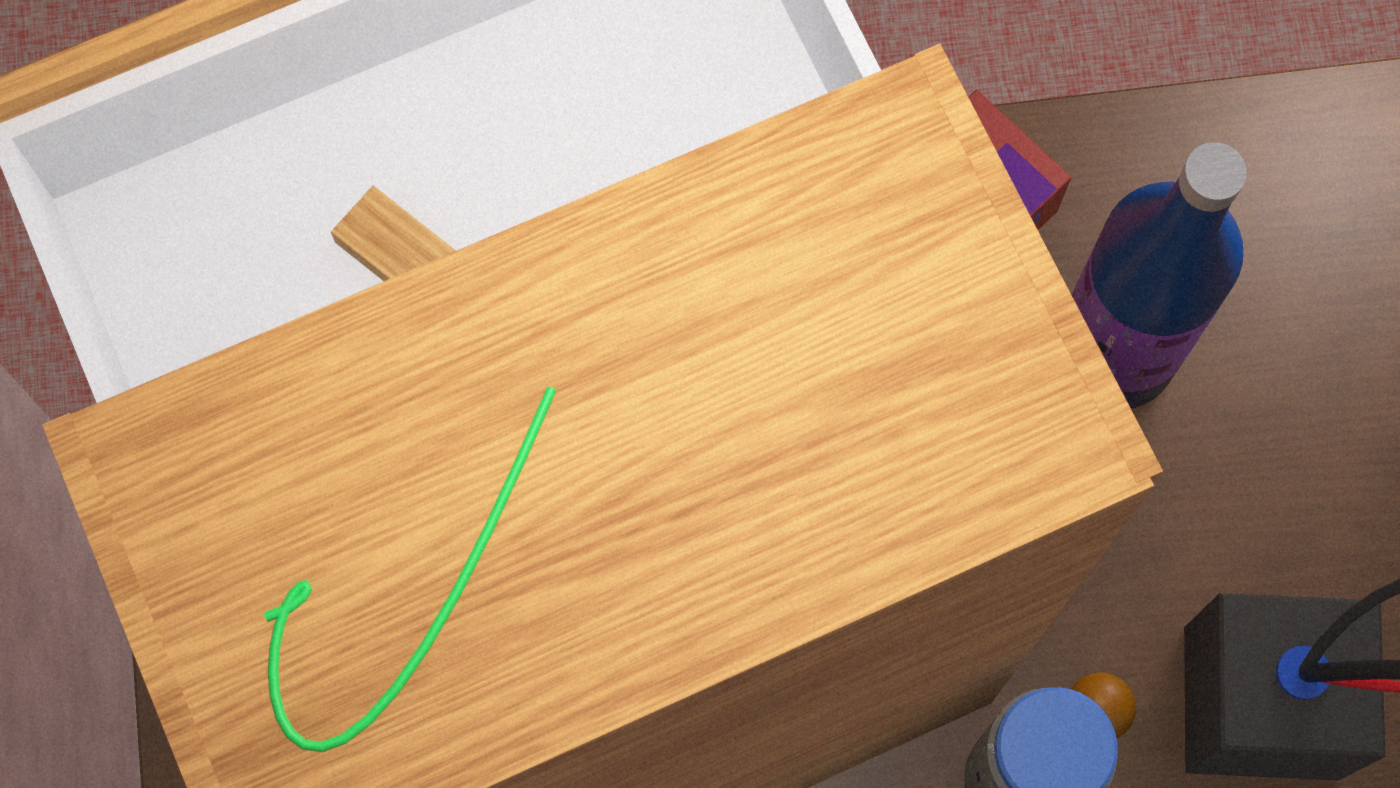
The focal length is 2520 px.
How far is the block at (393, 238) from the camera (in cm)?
107.5
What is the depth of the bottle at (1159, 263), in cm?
133.2
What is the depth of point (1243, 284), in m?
1.535
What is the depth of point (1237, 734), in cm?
135.5
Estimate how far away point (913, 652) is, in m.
1.098
